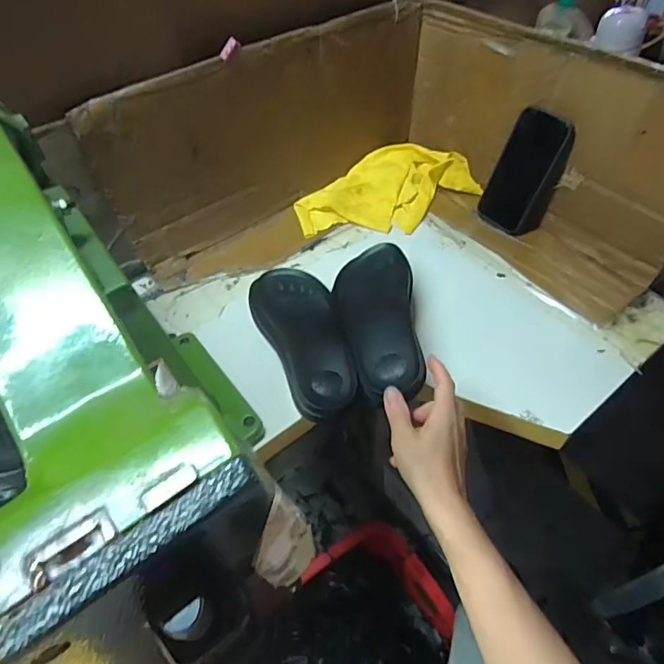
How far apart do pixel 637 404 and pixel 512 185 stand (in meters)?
1.075

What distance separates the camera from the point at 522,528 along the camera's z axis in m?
1.212

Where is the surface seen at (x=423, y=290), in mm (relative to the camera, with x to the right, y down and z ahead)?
(138, -64, 723)

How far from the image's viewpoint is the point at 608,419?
1485mm

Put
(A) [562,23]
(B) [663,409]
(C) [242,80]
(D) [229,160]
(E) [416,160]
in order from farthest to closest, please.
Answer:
(B) [663,409] → (A) [562,23] → (E) [416,160] → (D) [229,160] → (C) [242,80]

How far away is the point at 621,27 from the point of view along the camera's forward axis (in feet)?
2.565

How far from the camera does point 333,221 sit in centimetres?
76.4

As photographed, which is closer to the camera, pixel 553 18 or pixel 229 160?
pixel 229 160

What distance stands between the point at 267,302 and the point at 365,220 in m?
0.234

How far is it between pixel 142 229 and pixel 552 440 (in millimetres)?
603

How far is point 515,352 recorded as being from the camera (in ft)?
2.188

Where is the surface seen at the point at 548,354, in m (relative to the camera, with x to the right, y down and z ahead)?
(0.290, 0.031, 0.640)

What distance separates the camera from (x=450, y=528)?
15.57 inches

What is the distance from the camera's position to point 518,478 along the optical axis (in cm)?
124.6

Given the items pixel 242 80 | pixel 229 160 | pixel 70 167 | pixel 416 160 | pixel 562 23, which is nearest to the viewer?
pixel 70 167

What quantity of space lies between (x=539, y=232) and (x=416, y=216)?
0.627 ft

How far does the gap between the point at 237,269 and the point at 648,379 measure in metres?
1.341

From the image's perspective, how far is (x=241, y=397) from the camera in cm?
55.1

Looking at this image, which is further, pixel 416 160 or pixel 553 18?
pixel 553 18

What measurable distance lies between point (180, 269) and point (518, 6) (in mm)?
865

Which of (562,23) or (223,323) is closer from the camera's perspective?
(223,323)

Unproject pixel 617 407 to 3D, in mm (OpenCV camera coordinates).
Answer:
(880, 234, 1471)

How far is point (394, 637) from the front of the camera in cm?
92.0
